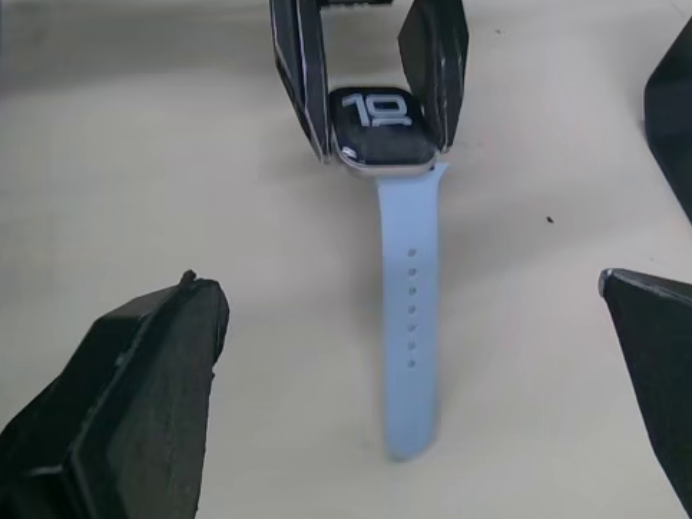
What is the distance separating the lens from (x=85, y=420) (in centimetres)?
5.9

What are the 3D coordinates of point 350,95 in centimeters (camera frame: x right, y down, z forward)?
(0.1, -5.4, 18.1)

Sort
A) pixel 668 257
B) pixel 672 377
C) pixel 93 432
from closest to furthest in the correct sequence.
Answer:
pixel 93 432, pixel 672 377, pixel 668 257

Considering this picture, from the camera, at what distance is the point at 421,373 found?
198 mm

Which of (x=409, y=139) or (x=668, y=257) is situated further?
(x=668, y=257)

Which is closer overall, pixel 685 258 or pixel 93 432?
pixel 93 432

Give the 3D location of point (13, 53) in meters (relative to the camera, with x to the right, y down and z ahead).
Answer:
(-0.174, -0.108, 0.286)

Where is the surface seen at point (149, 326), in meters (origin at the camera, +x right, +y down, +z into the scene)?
(-0.026, 0.009, 0.074)

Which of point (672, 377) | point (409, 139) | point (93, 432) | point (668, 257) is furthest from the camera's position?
point (668, 257)

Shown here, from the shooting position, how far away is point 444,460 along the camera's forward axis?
0.670ft

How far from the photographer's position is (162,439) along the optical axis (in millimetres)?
71

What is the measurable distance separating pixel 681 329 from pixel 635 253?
0.656 feet

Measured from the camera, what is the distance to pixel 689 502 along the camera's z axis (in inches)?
3.18

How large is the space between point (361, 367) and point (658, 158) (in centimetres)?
19.1

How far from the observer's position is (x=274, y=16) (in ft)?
0.577

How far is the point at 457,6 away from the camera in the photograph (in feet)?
0.610

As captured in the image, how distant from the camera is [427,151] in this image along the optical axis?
0.177 m

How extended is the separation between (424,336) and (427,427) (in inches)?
1.34

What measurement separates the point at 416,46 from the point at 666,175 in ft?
0.530

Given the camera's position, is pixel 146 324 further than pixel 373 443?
No

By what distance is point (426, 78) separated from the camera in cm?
18.8

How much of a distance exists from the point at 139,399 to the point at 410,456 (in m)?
0.156

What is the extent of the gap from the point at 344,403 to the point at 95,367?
0.505 ft
